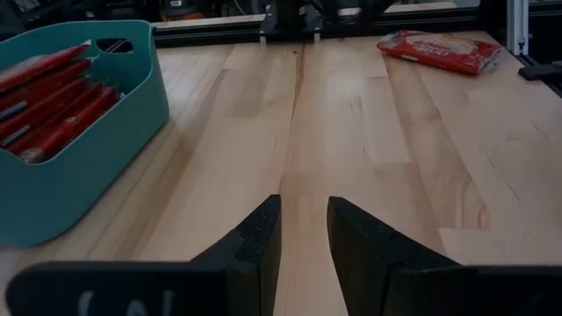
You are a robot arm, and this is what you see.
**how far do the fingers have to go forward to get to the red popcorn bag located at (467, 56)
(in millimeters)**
About 349 mm

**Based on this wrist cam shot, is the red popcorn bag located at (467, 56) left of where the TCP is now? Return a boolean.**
False

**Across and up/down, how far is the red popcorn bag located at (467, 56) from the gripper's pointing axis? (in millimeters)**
Right by 262 mm; up by 58 mm

